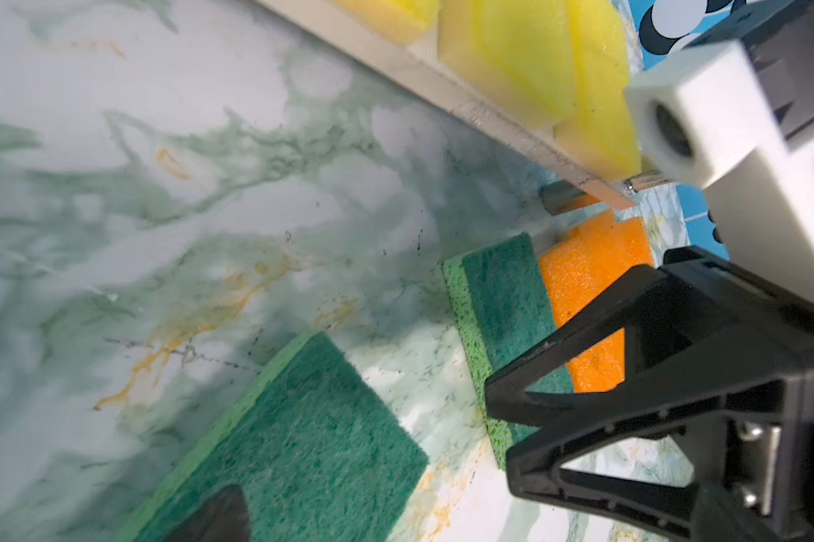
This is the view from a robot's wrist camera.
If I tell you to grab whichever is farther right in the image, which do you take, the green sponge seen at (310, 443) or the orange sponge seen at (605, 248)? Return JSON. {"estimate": "the orange sponge"}
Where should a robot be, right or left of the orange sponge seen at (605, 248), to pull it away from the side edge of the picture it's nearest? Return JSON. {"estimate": "left"}
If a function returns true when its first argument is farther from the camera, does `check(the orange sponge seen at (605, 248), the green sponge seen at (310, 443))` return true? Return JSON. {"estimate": "yes"}
